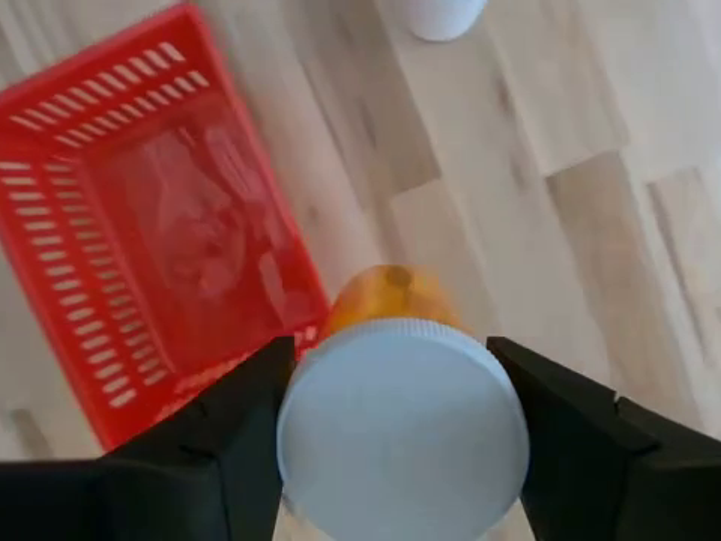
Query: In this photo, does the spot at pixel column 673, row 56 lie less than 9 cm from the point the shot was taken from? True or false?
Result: False
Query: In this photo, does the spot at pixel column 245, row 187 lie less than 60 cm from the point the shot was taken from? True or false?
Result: True
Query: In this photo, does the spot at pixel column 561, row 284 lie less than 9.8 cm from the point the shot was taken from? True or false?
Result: False
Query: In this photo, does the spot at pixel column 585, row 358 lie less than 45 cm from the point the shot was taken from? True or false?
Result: True
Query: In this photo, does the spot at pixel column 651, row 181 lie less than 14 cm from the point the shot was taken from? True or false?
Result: False
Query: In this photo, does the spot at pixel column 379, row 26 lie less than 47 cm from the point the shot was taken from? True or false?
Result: True
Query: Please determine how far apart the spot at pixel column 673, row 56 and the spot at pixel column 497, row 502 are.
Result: Around 23.5 cm
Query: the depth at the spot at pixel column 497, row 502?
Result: Around 8.7 cm
